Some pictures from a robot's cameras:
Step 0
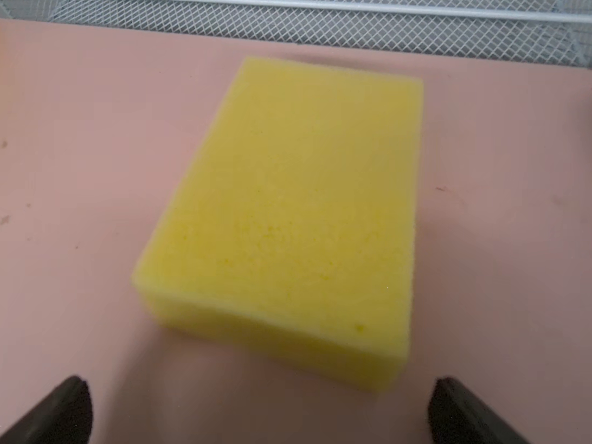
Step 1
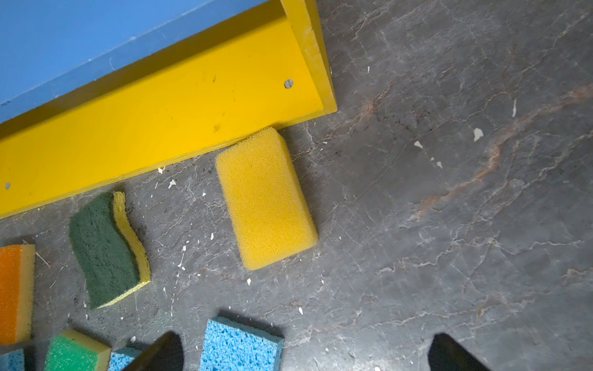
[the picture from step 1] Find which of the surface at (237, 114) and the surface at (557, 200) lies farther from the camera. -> The surface at (237, 114) is farther.
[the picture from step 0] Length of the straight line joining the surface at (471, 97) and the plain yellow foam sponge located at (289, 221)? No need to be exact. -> roughly 12 centimetres
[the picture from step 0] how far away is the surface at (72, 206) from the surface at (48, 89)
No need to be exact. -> Just about 8 centimetres.
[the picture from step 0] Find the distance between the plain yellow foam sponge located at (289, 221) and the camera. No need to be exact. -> 10 centimetres, roughly.
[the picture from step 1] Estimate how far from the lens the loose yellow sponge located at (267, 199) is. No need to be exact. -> Around 24 centimetres.
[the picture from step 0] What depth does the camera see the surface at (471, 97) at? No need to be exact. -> 17 centimetres from the camera.
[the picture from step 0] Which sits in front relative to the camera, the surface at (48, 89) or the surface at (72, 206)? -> The surface at (72, 206) is in front.
